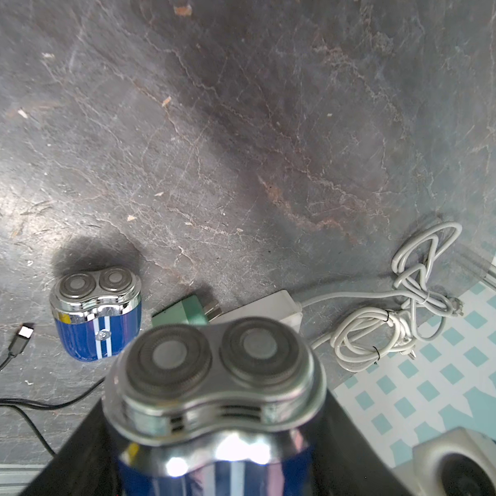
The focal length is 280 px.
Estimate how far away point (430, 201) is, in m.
0.326
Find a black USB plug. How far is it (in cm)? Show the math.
Position in the image: (19, 343)
Endpoints: (13, 356), (29, 323)
Size in pixels = √((29 - 13)² + (356 - 323)²) = 37 px
True size ≈ 2.6 cm
Distance = focal length × true size / size in pixels = 280 × 2.6 / 37 = 19.7 cm
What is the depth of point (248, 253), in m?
0.250
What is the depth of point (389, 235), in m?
0.332
